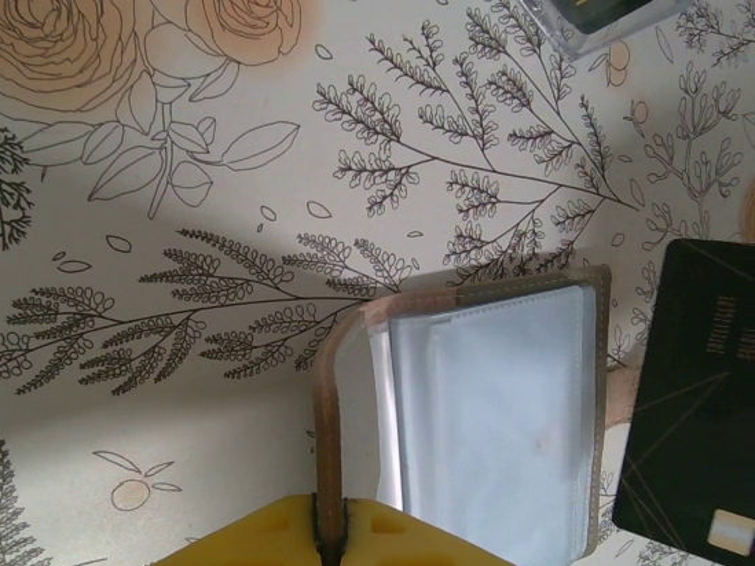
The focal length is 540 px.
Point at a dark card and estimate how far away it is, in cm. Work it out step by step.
Position in the image: (686, 487)
Endpoints: (684, 241), (684, 550)
Size in the image = 550 - 241 = 309 px
Real size ≈ 8.4 cm
Depth = focal length × real size / size in the image = 540 × 8.4 / 309 = 14.7 cm
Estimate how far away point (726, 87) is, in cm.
19.1
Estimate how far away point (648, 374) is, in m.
0.145
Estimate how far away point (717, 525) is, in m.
0.140
